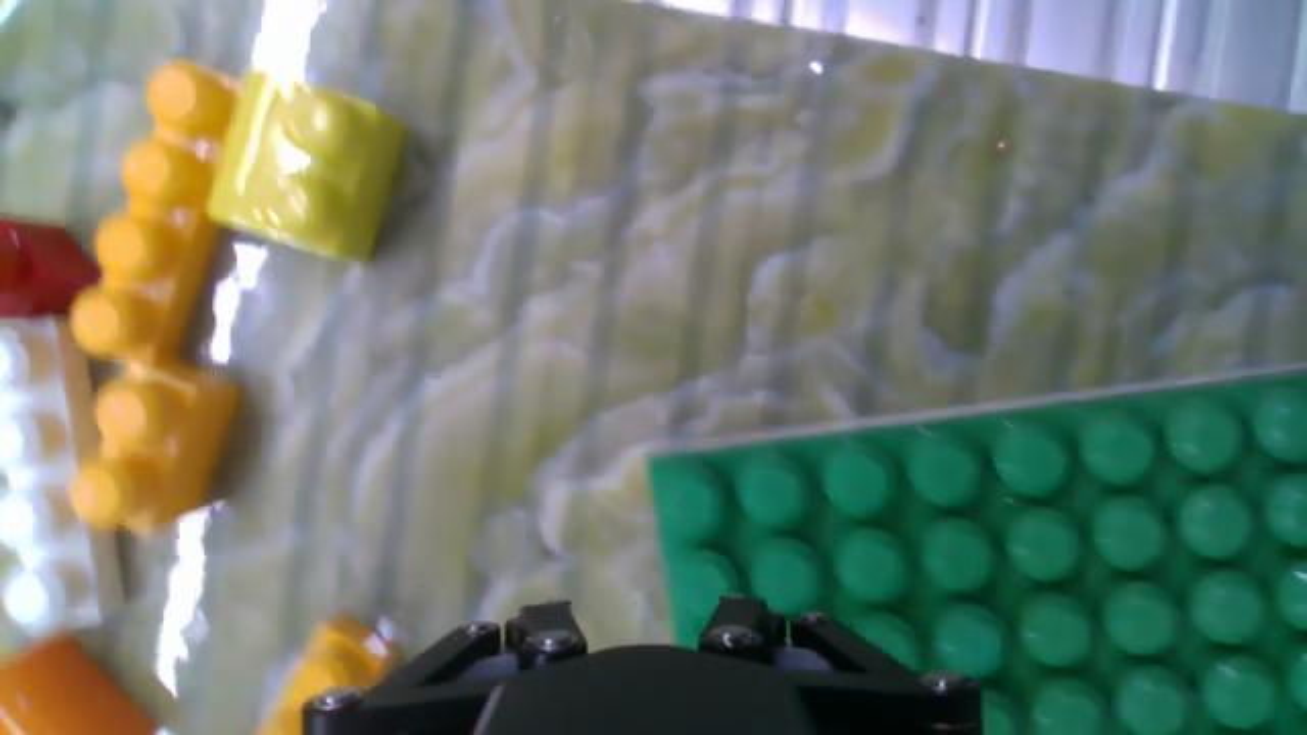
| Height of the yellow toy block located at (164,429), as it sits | 0.06 metres |
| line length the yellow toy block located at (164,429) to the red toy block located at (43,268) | 0.09 metres |
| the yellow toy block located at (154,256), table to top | 0.04 metres |
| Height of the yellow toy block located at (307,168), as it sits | 0.06 metres |
